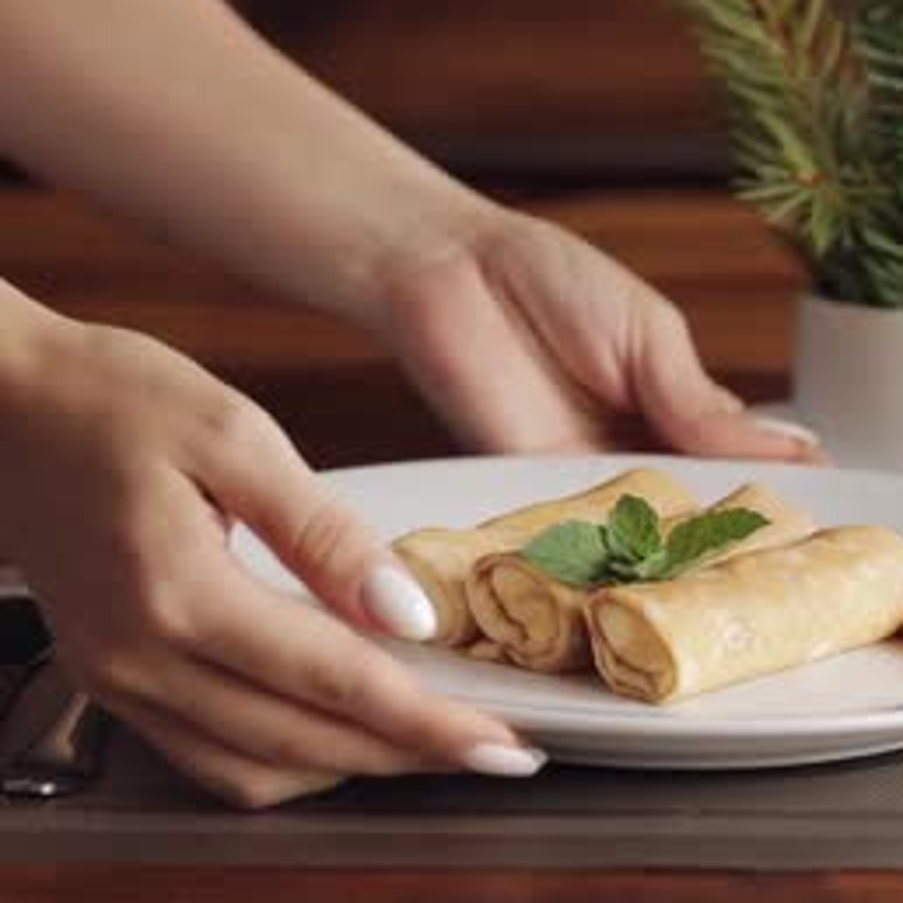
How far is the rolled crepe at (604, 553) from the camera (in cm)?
113.9
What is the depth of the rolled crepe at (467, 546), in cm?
117.9
